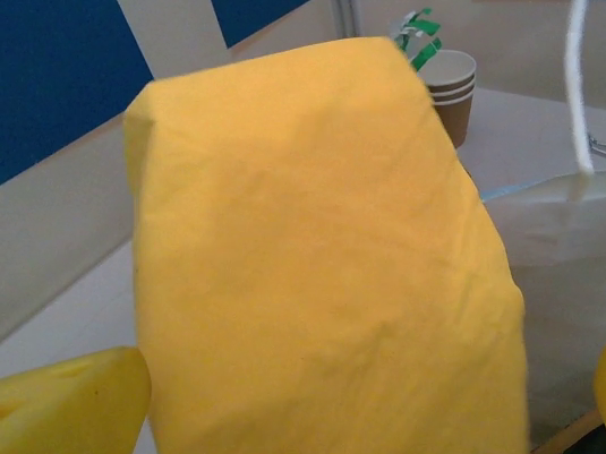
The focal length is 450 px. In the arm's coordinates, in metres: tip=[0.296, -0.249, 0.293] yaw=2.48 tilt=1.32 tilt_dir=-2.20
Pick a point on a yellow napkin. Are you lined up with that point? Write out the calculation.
Yellow napkin: pixel (317, 273)
Where the gripper would land if it went straight down: (380, 405)
Gap right in the image ≈ -0.012 m
Gap up in the image ≈ 0.024 m
Image right, in the arm's axes = (cos(yaw), sin(yaw)) = (cos(2.48), sin(2.48)) = (-0.789, 0.614)
Image up, in the arm's axes = (-sin(yaw), cos(yaw)) = (-0.614, -0.789)
Move = gap right * image right + gap up * image up = -0.012 * (-0.789, 0.614) + 0.024 * (-0.614, -0.789) = (-0.005, -0.026) m
Target = tip + move = (0.296, -0.249) + (-0.005, -0.026) = (0.291, -0.275) m
Length of the move = sqrt((-0.005)^2 + (-0.026)^2) = 0.026 m
Lined up (within 0.02 m)? 0.026 >= 0.02, so no
